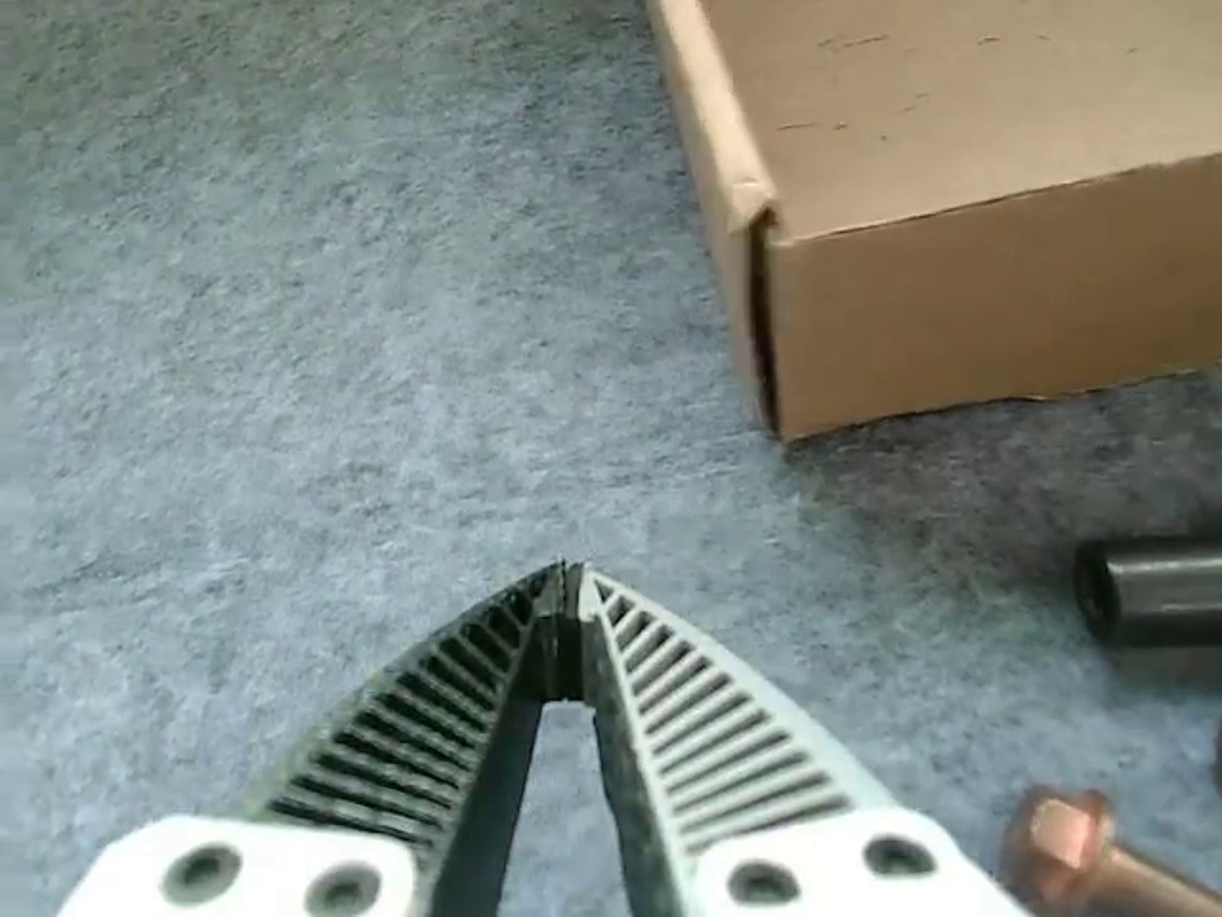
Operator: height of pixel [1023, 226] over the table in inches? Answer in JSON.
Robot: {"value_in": 2.0}
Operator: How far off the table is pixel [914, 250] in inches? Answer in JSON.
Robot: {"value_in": 2.1}
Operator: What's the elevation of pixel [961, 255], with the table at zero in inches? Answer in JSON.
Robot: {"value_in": 2.0}
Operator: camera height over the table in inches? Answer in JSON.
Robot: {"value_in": 5.9}
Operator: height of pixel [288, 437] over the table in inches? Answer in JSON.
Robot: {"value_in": 0.0}
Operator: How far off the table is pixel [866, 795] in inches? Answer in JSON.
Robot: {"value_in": 2.4}
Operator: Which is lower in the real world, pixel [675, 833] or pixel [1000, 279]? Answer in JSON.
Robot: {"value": "pixel [1000, 279]"}
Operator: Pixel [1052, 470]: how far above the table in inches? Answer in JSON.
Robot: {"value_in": 0.0}
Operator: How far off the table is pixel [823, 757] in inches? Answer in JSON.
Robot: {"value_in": 2.3}
